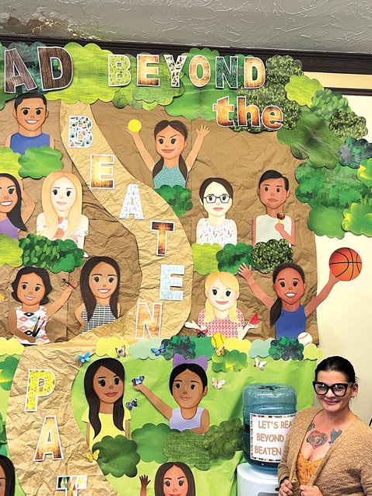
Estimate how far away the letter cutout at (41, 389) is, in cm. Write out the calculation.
Endpoints: (40, 368), (35, 411)
Actual span ≈ 24.8 cm
Apparent span = √((40 − 35)² + (411 − 368)²) = 43 px
Focal length ≈ 510 px
Distance = focal length × actual span / apparent span = 510 × 24.8 / 43 = 294.1 cm
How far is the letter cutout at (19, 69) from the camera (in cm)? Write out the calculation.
Endpoints: (14, 48), (14, 92)
Actual span ≈ 27.9 cm
Apparent span = 92 − 48 = 44 px
Distance = focal length × actual span / apparent span = 510 × 27.9 / 44 = 323.4 cm
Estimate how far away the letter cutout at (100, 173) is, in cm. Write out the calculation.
Endpoints: (102, 154), (102, 189)
Actual span ≈ 21.8 cm
Apparent span = 189 − 154 = 35 px
Distance = focal length × actual span / apparent span = 510 × 21.8 / 35 = 317.7 cm
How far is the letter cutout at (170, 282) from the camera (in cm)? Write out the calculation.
Endpoints: (172, 264), (172, 300)
Actual span ≈ 22.0 cm
Apparent span = 300 − 264 = 36 px
Distance = focal length × actual span / apparent span = 510 × 22.0 / 36 = 311.7 cm
